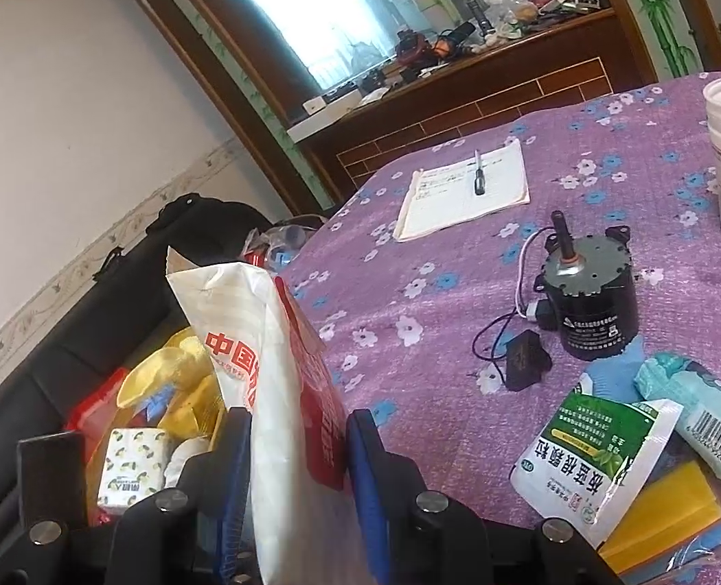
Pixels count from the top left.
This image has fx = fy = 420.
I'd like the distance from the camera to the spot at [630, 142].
40cm

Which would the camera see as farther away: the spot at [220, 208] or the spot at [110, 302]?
the spot at [220, 208]

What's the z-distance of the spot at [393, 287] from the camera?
43cm

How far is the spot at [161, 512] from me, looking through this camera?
6cm

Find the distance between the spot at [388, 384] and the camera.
32cm

